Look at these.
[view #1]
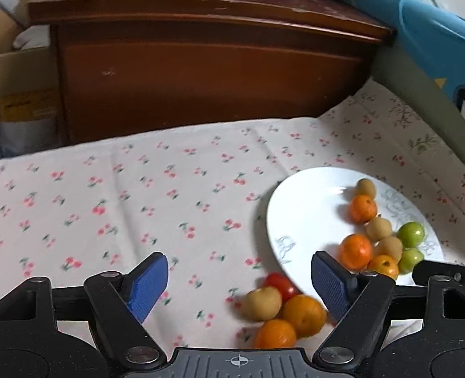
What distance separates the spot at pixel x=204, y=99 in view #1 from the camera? 43.5 centimeters
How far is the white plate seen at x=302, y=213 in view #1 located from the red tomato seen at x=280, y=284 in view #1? 9.7 centimeters
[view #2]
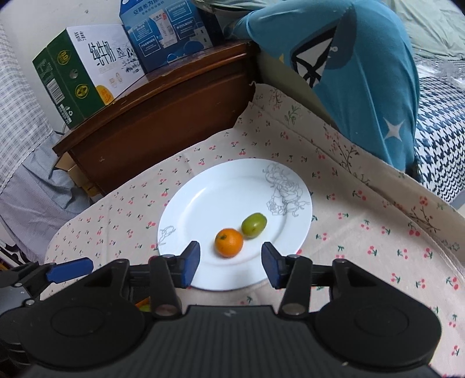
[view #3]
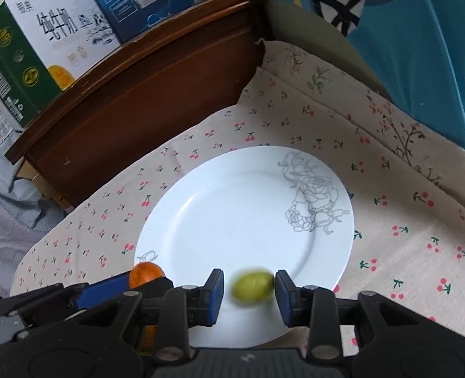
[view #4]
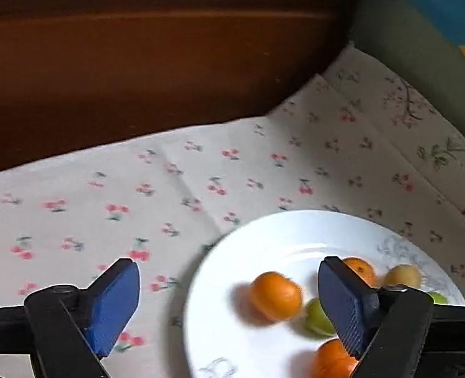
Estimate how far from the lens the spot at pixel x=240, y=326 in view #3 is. 16.6 centimeters
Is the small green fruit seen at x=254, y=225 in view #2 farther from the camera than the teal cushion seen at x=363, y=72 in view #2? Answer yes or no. Yes
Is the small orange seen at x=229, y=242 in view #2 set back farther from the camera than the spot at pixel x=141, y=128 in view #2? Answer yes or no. No
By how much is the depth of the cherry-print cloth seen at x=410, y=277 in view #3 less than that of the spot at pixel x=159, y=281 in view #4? 14.6 centimeters
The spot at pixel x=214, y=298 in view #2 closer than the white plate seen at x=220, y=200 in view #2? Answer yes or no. Yes
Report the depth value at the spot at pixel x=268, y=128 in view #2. 35.5 centimeters
